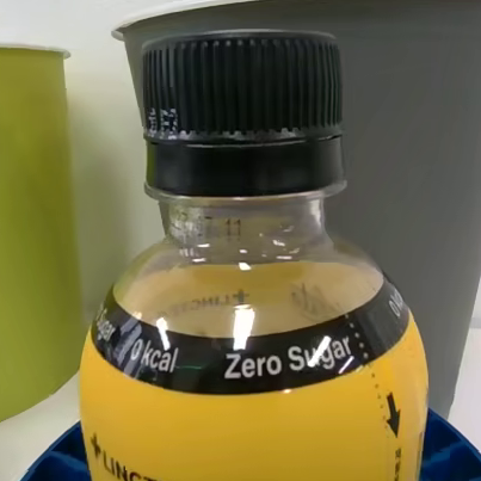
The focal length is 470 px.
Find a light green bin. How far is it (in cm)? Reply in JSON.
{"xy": [14, 241], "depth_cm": 28.4}
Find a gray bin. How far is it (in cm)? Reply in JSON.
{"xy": [450, 156], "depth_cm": 18.0}
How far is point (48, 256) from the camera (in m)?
0.308
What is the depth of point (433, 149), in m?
0.176
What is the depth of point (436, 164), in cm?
17.9
